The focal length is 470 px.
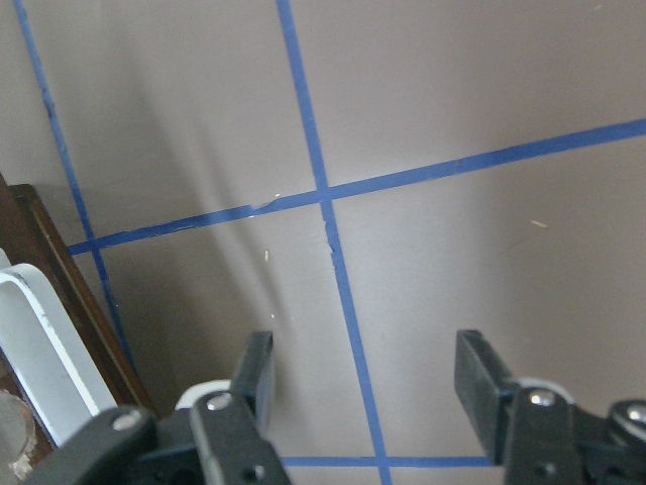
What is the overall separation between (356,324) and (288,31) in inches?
8.94

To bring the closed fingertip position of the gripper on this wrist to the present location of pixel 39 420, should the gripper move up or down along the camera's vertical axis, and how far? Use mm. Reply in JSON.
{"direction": "down", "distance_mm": 71}

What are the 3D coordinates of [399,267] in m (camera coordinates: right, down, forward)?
(0.052, 0.020, 0.357)

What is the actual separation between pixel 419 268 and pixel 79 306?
0.317 meters

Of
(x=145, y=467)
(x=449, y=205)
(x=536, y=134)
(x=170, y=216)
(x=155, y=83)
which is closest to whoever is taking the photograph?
(x=145, y=467)

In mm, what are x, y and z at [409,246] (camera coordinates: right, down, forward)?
(58, 4, 350)

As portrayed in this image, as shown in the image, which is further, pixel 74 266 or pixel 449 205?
pixel 74 266

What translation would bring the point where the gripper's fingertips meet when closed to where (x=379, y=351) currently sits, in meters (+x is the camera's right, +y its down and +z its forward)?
(0.027, 0.050, 0.221)

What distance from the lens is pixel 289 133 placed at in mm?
357

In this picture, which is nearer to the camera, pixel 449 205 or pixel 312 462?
pixel 449 205

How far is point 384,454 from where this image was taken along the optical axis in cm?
40.4

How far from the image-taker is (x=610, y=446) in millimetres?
98

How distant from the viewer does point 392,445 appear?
0.399 metres

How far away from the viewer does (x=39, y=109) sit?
16.73 inches

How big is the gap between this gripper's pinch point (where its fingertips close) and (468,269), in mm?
202

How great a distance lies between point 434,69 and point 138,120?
24.4 cm

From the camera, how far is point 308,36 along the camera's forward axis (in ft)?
1.095

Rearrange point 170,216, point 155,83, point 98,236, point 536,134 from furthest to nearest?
point 98,236
point 170,216
point 155,83
point 536,134

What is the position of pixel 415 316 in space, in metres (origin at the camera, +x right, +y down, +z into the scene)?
(0.065, 0.059, 0.363)

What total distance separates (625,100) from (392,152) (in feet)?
0.478

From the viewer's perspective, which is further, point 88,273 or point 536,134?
point 88,273

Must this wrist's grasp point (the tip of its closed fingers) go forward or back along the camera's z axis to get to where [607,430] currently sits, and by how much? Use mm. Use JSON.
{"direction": "back", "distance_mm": 57}

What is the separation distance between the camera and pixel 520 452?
0.276 ft

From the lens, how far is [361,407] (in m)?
0.398

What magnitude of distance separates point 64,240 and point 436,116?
36.4 centimetres

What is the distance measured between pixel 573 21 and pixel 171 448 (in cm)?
31.0

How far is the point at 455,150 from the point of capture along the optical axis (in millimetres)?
322
